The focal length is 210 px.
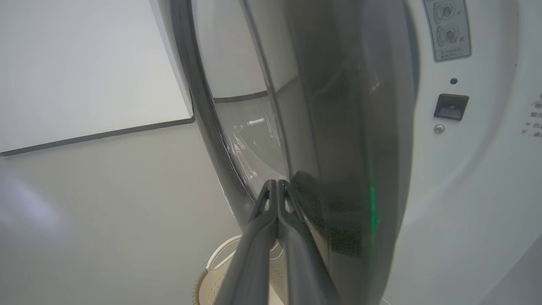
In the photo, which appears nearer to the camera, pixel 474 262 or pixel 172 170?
pixel 474 262

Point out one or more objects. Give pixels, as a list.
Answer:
- door (347,127)

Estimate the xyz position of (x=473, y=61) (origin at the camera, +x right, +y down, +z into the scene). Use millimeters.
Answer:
(155, -69, 148)

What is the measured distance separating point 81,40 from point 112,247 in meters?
1.170

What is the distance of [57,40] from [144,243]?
50.55 inches

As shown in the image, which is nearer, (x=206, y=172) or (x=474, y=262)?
(x=474, y=262)

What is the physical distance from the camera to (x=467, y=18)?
0.458 ft

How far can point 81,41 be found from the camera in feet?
3.631

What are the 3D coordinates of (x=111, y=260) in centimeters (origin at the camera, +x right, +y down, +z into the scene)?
(-49.4, 34.0, 62.8)

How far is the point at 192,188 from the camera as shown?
90.4cm

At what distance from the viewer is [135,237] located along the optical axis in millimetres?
702

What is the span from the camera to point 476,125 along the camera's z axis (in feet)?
0.536

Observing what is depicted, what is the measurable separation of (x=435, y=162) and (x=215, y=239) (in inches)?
24.49

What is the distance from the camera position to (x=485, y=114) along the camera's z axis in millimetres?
156

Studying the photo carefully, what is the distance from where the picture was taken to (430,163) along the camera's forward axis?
19.9 cm

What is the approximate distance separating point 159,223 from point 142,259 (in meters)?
0.143

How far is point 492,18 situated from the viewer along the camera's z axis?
128 mm

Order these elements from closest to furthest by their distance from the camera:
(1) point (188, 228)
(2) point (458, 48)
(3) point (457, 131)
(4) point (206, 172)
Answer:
(2) point (458, 48)
(3) point (457, 131)
(1) point (188, 228)
(4) point (206, 172)
